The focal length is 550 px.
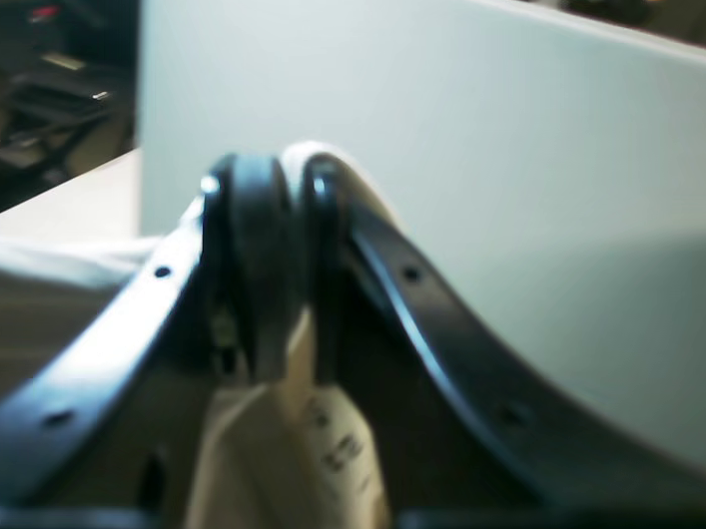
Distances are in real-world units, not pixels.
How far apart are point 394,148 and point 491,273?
170 millimetres

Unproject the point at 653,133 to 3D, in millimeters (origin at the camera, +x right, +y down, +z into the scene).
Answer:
(257, -115, 498)

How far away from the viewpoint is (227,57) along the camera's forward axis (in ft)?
1.878

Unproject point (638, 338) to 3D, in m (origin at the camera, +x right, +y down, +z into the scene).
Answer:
(0.283, 0.073, 0.591)

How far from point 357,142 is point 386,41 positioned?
106 mm

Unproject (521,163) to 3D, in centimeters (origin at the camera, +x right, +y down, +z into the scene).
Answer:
(15.9, -9.8, 54.0)

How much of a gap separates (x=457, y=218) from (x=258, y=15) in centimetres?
29.4

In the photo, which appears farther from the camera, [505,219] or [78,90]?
[78,90]

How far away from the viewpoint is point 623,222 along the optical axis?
539mm

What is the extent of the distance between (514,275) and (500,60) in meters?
0.221

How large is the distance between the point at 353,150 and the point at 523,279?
22.4 cm

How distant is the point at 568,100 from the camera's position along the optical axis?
1.652 feet

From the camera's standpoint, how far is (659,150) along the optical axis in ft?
1.648

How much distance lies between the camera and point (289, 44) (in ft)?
1.784

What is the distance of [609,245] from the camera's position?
55.3 cm

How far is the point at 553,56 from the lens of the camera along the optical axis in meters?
0.489

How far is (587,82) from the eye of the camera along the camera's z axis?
49.2 cm

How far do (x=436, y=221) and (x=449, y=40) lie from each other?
0.184 m

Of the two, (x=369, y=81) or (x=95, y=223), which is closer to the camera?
(x=369, y=81)

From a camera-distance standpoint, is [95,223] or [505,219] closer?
[505,219]

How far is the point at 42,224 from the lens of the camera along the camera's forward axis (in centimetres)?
73.0
